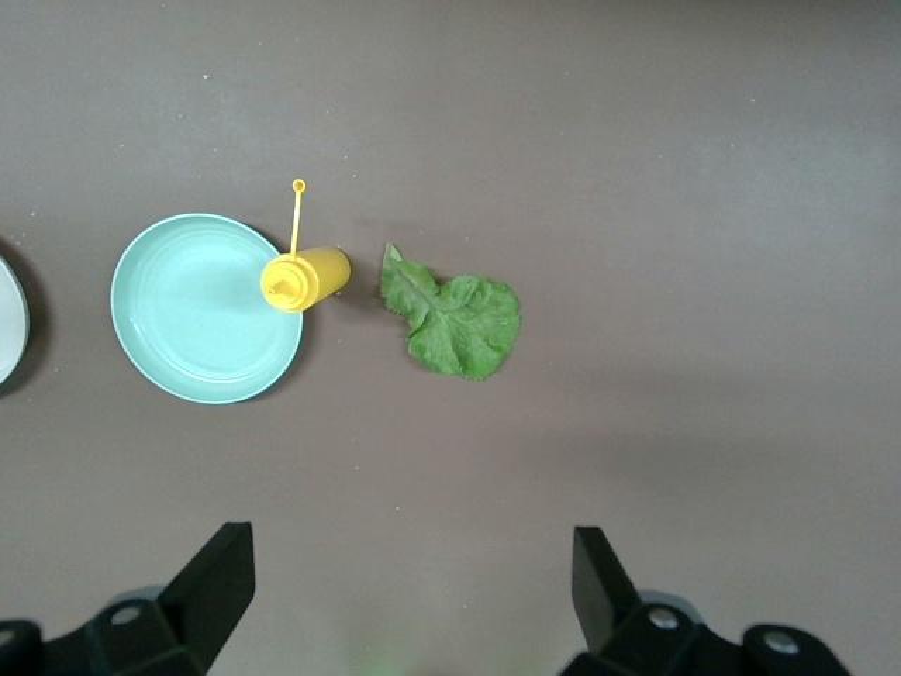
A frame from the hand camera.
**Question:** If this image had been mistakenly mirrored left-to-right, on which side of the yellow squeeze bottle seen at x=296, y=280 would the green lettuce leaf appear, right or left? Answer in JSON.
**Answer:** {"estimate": "left"}

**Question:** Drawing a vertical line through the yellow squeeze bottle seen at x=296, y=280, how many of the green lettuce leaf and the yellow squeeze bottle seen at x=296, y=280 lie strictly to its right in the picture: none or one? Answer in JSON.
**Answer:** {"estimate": "one"}

